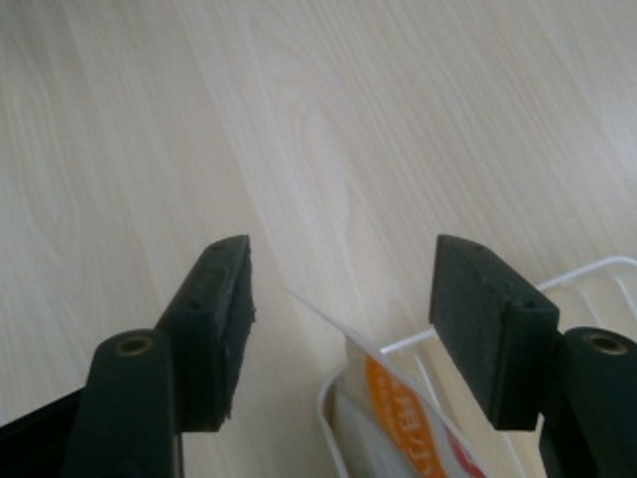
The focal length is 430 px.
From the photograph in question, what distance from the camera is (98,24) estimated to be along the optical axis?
0.326 metres

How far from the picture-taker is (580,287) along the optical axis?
263mm

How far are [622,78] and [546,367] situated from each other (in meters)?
0.408

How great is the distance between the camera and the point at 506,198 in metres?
0.332

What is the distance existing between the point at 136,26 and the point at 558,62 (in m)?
0.348

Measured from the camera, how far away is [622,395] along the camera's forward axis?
0.189ft

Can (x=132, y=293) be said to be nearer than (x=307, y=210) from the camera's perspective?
Yes

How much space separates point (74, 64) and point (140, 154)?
9.0cm

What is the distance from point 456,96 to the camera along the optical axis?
350 millimetres

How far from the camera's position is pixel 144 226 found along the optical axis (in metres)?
0.291

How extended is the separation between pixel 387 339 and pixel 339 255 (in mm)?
65

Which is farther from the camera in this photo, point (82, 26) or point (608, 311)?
point (82, 26)

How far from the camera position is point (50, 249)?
10.97 inches

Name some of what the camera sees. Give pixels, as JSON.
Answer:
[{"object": "orange-printed packet", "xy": [401, 409]}]

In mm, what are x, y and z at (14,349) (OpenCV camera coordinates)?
(-189, 69, 261)

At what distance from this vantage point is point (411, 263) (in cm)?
30.9

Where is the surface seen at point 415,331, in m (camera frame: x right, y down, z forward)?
(0.065, 0.063, 0.297)
